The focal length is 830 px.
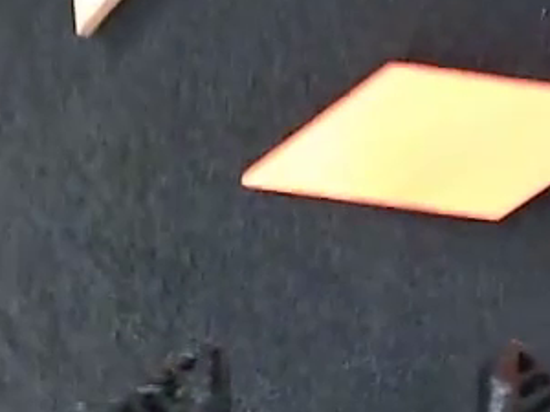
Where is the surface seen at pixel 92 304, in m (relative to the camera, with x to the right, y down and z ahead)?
(-0.038, 0.020, 0.171)

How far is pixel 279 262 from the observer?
16.7 centimetres

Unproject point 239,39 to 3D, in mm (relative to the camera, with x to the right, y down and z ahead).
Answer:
(-7, -31, 157)

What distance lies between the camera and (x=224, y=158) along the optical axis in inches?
6.40

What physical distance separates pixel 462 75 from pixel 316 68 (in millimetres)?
27

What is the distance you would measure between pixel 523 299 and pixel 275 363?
0.052m

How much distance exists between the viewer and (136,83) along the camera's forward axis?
0.160 meters

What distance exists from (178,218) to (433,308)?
2.15 inches

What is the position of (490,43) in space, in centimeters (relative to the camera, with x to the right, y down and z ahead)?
(4.0, -3.0, 15.6)

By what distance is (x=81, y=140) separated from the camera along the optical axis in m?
0.163

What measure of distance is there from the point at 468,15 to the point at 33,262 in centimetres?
9.7

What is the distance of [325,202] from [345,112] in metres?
0.019

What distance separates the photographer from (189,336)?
171mm

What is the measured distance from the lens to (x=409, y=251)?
165 millimetres

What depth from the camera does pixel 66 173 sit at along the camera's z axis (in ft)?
0.540

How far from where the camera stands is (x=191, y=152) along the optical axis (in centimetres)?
16.3

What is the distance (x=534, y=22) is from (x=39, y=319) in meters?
0.113

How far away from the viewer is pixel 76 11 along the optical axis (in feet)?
0.517
